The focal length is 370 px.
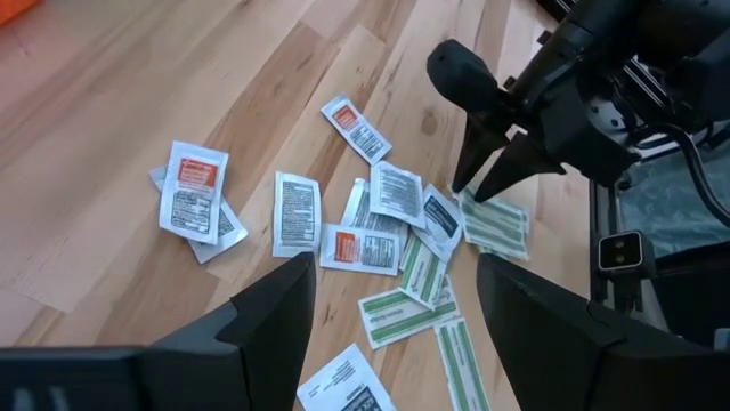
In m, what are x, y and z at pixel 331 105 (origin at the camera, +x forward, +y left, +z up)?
(0.309, 0.030, 0.087)

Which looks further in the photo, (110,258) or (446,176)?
(446,176)

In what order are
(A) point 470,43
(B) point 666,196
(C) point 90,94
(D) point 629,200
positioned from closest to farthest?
1. (C) point 90,94
2. (A) point 470,43
3. (B) point 666,196
4. (D) point 629,200

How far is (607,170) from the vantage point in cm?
25.6

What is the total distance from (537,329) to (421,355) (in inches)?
8.41

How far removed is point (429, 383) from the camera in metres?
0.266

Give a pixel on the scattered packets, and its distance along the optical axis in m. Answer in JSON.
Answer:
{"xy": [341, 228], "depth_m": 0.273}

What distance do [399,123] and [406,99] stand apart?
0.033 meters

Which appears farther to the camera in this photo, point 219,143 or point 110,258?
point 219,143

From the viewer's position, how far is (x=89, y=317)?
18.4 cm

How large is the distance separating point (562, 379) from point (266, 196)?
0.218 metres

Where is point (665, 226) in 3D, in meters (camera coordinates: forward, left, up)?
(2.049, -1.672, -0.095)

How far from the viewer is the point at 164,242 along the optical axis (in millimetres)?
213

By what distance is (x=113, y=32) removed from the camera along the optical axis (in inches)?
9.43

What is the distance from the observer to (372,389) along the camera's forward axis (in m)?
0.244

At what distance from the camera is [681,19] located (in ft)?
0.689

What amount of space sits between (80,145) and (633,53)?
1.148 feet

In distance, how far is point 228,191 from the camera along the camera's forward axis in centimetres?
24.2
